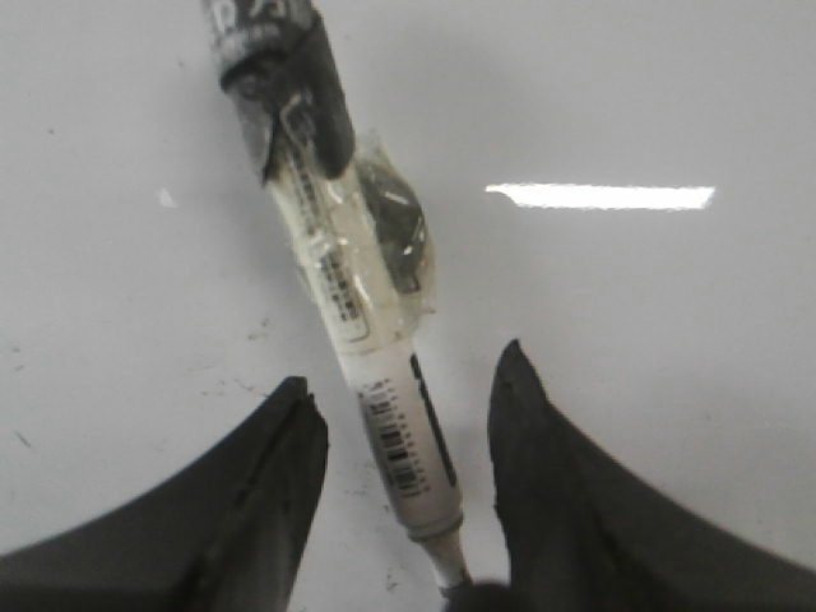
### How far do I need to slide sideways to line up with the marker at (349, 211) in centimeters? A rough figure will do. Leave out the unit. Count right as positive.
-1

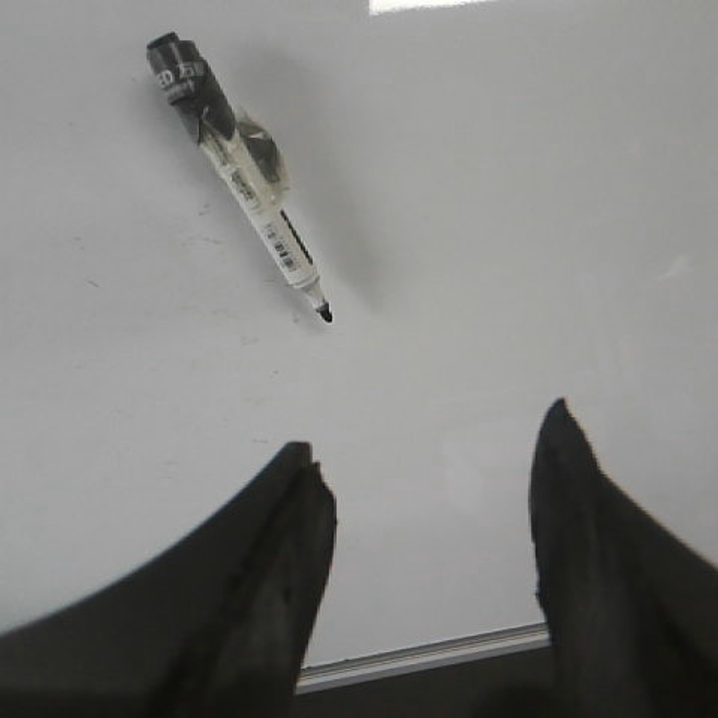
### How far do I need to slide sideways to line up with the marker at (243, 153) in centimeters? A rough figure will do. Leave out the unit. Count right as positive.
-7

